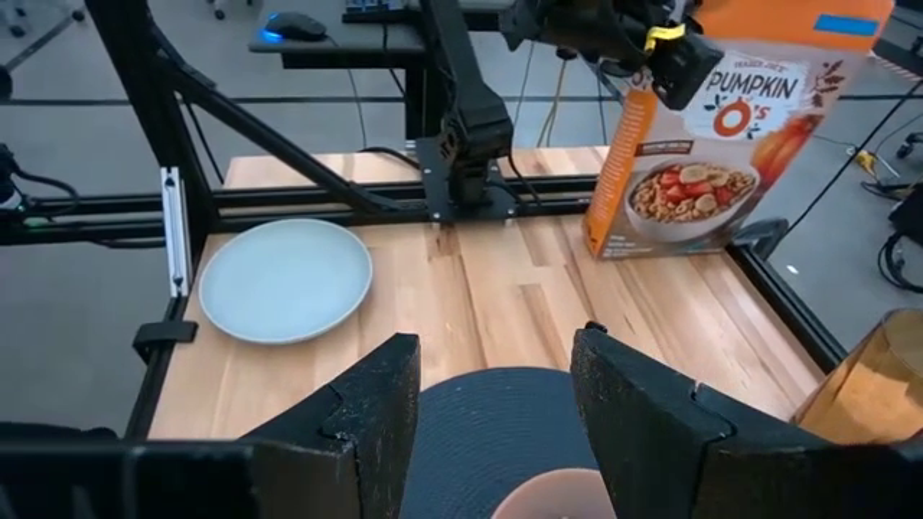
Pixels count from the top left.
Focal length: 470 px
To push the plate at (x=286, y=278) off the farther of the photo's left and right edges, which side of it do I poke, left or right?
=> Left
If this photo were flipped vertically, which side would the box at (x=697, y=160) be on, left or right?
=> Right
